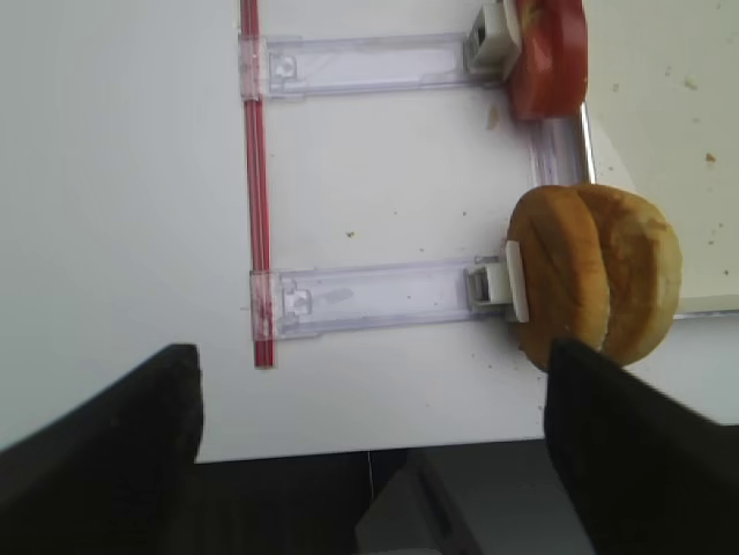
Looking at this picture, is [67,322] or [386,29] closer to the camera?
[67,322]

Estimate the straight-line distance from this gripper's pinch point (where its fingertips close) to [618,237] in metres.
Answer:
0.178

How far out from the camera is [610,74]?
0.339m

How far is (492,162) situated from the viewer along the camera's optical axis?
0.330m

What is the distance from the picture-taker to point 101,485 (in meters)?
0.080

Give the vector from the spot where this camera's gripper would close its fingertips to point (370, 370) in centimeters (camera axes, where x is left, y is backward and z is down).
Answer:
(0.1, -19.1, 3.8)

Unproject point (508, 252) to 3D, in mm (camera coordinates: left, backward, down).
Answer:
(-65, -268, 1)

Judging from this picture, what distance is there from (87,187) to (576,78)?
0.267m

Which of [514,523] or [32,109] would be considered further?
[514,523]

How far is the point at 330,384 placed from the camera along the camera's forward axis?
12.21 inches

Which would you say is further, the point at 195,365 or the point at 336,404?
the point at 336,404

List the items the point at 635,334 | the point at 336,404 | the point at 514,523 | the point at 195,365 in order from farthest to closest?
1. the point at 514,523
2. the point at 336,404
3. the point at 635,334
4. the point at 195,365

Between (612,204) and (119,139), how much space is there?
0.872 feet

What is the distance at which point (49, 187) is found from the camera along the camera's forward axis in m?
0.320

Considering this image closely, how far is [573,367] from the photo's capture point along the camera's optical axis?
0.345 ft

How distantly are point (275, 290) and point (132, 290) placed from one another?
7.8 cm

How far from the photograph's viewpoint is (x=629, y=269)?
9.87 inches

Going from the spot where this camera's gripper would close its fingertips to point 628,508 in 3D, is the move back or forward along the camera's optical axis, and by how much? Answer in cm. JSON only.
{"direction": "back", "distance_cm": 3.4}

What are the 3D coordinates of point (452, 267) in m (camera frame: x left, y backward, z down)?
(-0.046, -0.320, 0.010)

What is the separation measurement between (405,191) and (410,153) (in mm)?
23

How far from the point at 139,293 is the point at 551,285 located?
0.217 m

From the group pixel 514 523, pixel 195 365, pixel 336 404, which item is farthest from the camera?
pixel 514 523

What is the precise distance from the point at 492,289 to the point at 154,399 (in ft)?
0.663

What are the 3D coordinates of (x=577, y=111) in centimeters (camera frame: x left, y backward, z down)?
(-11.3, -31.0, -7.6)

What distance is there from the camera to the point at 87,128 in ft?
1.069

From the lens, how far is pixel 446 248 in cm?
32.2

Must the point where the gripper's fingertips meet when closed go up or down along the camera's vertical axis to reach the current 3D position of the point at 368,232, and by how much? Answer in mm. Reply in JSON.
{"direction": "up", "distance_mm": 38}
